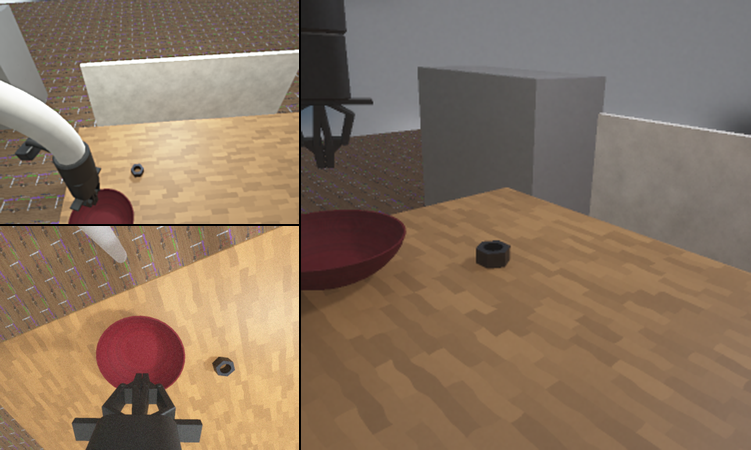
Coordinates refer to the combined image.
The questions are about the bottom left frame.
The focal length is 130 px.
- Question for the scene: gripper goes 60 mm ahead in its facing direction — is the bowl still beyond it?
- yes
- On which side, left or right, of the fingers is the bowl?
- left
